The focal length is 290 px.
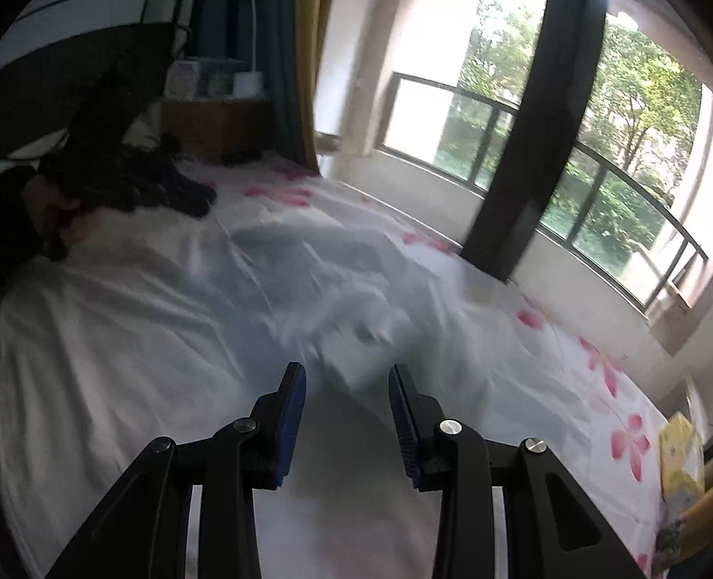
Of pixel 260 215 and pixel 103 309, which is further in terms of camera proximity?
pixel 260 215

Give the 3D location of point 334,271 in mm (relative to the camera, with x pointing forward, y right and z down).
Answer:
(246, -19, -15)

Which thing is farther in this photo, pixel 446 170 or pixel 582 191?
pixel 446 170

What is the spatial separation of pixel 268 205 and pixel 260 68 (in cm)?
40.4

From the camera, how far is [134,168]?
0.614 feet

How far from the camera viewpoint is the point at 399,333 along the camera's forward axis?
206 millimetres

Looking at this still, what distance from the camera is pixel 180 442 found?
134mm

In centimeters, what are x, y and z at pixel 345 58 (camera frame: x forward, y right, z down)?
(139.2, -5.8, -146.9)

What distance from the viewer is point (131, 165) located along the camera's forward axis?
0.607ft

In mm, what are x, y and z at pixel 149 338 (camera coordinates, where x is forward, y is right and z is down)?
(184, -165, 38)

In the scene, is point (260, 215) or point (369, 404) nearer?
point (369, 404)

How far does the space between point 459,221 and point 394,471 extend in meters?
1.803

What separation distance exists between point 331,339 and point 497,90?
1.884 m

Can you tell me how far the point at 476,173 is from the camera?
1.640 m

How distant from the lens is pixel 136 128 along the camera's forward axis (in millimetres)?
346

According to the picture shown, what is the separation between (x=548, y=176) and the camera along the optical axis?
322 mm

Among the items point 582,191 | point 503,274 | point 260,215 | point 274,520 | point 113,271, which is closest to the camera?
point 274,520

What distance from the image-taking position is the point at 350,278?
242 mm

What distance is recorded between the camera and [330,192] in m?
0.461

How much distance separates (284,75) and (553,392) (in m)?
0.603

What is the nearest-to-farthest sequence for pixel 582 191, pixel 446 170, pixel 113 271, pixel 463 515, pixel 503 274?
pixel 463 515 < pixel 113 271 < pixel 503 274 < pixel 582 191 < pixel 446 170

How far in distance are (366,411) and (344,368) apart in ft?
0.111

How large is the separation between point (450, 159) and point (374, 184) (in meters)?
0.589
